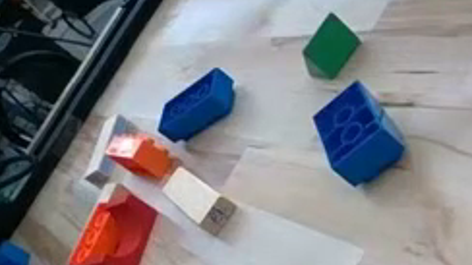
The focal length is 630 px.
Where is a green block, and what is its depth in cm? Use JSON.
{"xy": [331, 47], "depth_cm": 38.7}
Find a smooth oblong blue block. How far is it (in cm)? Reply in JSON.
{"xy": [4, 264], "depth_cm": 65.3}
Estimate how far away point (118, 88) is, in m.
0.726
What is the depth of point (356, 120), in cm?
32.1
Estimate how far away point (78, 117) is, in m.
0.770
